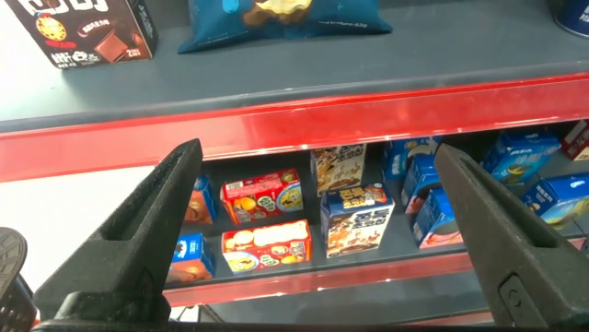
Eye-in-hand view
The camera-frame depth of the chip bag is 25.8 centimeters.
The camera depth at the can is 28.5 centimeters.
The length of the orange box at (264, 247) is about 15.3 centimeters.
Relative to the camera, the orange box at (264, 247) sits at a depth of 52.7 centimeters.
